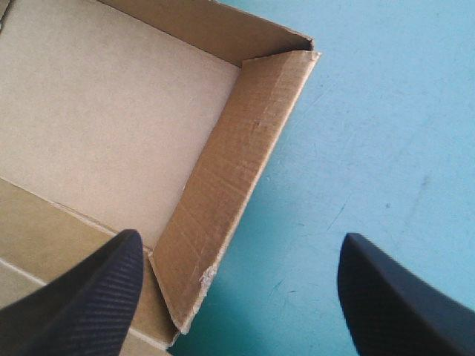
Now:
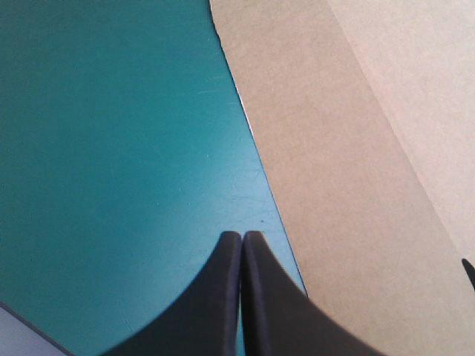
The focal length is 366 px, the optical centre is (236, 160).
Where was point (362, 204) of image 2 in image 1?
out of view
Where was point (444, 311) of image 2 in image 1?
out of view
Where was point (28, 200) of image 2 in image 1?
out of view
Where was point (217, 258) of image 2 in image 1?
on the gripper
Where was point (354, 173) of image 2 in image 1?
out of view
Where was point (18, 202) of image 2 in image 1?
out of view
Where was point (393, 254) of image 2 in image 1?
out of view
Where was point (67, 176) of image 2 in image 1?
out of view
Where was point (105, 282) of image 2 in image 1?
out of view
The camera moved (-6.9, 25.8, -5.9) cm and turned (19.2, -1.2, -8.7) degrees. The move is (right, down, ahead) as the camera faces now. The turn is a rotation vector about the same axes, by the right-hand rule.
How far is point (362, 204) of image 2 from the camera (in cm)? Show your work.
In image 1: out of view, so can't triangulate
Depth by eye ≈ 27.4 cm
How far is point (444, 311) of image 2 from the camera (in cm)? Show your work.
In image 1: out of view, so can't triangulate
Depth by eye ≈ 24.7 cm
